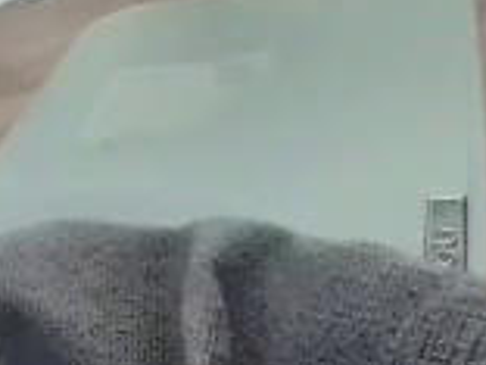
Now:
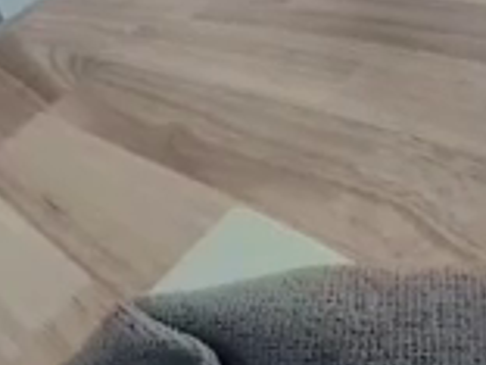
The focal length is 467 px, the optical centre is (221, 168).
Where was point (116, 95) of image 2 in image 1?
[14, 76]
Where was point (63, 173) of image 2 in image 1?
out of view
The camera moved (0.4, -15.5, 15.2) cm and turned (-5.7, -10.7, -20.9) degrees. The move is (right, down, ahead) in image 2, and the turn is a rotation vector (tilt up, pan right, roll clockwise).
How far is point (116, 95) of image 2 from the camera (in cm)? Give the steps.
In image 1: (14, 76)
Lens distortion: too large to triangulate
Depth ~ 36.2 cm
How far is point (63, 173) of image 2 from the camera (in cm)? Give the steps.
In image 1: out of view, so can't triangulate
Depth ~ 30.7 cm
